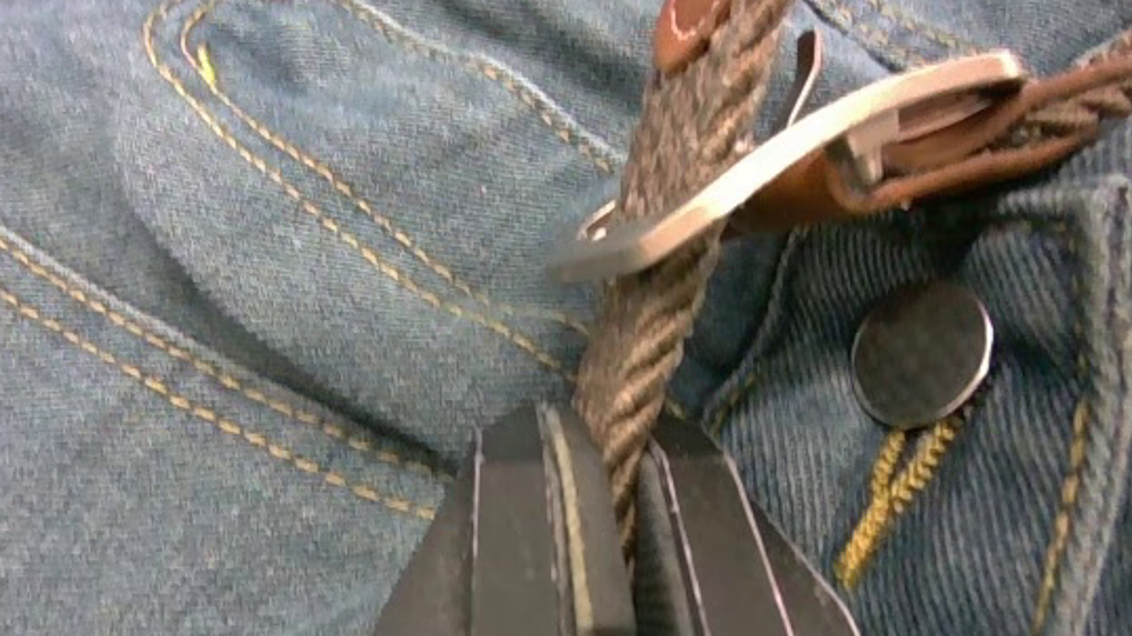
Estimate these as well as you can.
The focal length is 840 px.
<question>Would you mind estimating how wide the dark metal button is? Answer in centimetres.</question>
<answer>Something like 1.5 centimeters.</answer>
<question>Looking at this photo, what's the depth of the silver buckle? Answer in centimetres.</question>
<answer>Somewhere near 7.4 centimeters.</answer>
